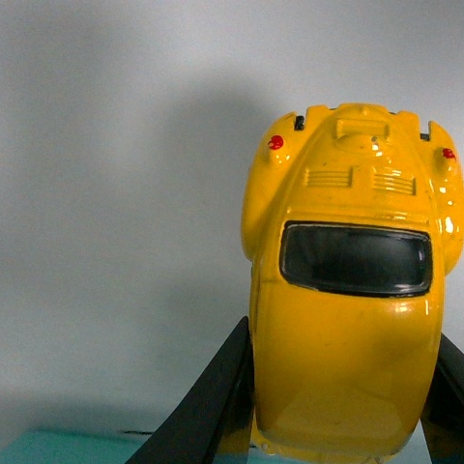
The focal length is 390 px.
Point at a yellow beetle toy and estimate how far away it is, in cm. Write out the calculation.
Location: (354, 281)
Edges: (252, 283), (444, 283)
Size in the image = 444 − 252 = 192 px
True size ≈ 3.6 cm
Depth = focal length × true size / size in the image = 390 × 3.6 / 192 = 7.3 cm
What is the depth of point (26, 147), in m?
0.16
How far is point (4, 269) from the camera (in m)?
0.18
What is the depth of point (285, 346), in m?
0.07
